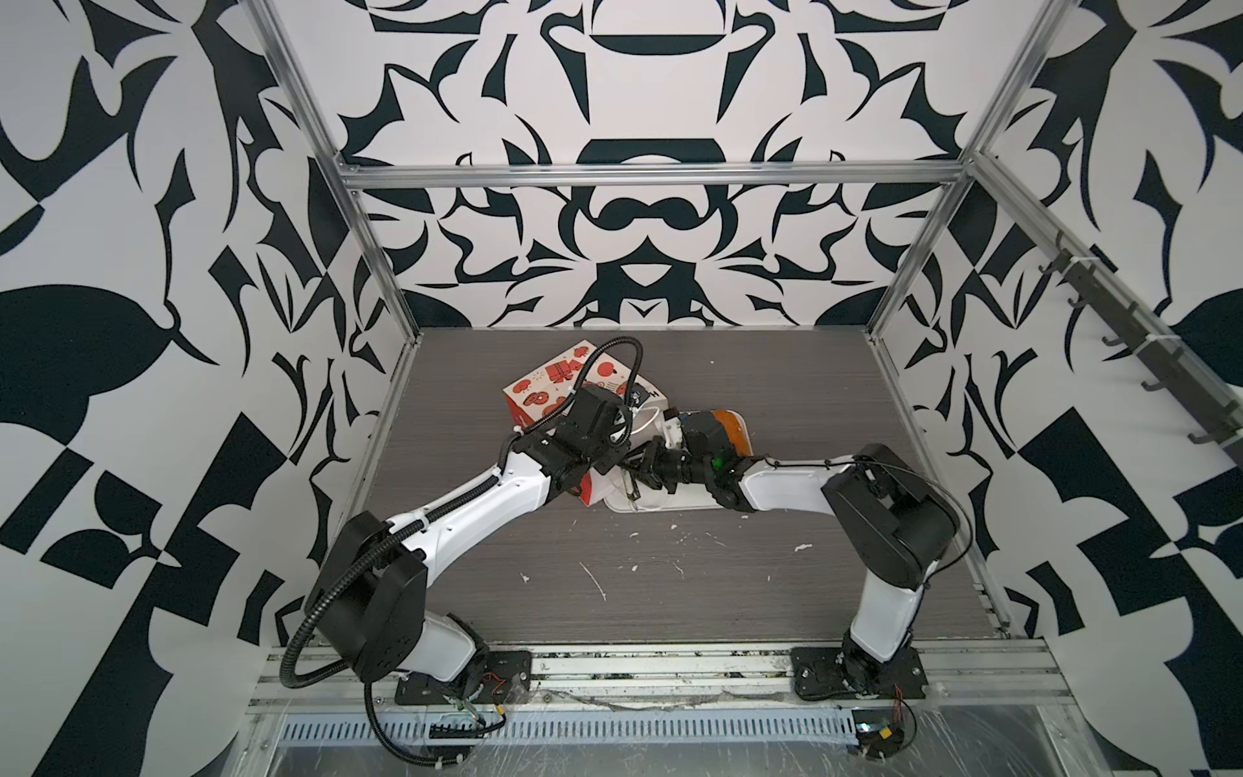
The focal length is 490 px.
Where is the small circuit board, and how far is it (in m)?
(874, 729), 0.719 m
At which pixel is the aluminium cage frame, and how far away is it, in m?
(962, 169), 0.934 m
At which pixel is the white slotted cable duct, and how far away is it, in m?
(570, 725), 0.714 m
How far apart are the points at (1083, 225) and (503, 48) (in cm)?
92.7
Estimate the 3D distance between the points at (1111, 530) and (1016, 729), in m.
0.32
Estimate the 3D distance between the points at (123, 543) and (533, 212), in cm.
81.1
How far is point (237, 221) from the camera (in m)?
0.71
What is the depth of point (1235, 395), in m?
0.54
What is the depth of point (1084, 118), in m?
0.72
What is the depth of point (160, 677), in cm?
59.4
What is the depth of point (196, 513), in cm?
64.2
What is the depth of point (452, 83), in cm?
83.8
